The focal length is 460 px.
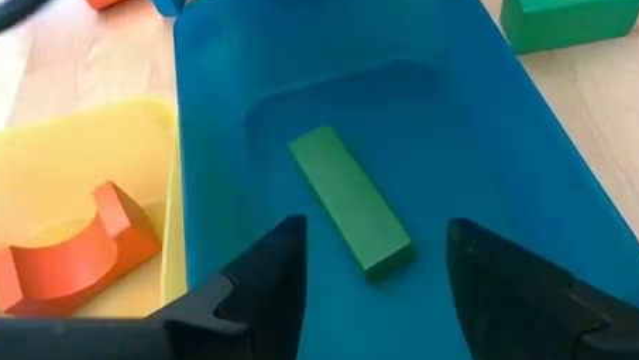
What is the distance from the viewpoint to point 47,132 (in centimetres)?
18.7

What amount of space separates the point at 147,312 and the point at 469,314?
0.160m

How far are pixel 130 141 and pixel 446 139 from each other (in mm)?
146

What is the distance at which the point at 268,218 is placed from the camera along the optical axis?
22.0cm

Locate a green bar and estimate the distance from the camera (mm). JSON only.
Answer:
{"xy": [350, 201], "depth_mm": 198}

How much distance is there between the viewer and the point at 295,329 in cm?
9.1

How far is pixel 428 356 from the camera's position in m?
0.177

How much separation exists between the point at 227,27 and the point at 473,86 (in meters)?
0.118

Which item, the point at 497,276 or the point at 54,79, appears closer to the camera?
the point at 497,276

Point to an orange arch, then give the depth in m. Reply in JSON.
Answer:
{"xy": [67, 259], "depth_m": 0.207}

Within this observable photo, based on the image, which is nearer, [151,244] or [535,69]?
[151,244]

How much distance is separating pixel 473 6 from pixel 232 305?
0.162m

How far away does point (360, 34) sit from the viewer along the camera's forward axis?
0.773 feet

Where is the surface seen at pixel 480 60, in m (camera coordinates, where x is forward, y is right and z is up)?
(0.185, 0.066, 0.049)

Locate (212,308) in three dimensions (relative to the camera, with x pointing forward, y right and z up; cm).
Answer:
(6.5, -1.5, -1.8)

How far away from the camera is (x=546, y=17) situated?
220 millimetres

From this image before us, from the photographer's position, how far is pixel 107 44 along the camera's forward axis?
1.012 ft

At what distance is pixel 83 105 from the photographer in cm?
28.3

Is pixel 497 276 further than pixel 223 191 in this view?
No
